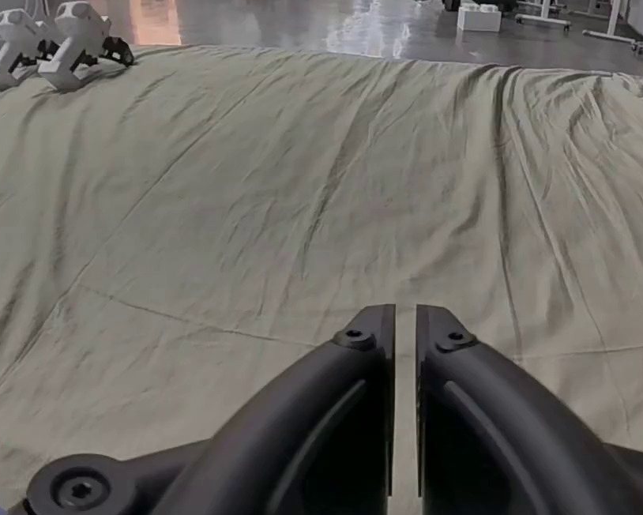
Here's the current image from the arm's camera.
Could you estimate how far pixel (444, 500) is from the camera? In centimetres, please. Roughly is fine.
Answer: 9cm
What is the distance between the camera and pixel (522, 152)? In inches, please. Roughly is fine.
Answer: 23in
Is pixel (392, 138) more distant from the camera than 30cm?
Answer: Yep
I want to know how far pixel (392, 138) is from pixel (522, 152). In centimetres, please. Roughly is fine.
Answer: 19cm
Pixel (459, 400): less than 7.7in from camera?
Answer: Yep
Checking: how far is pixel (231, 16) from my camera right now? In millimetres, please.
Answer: 3535mm
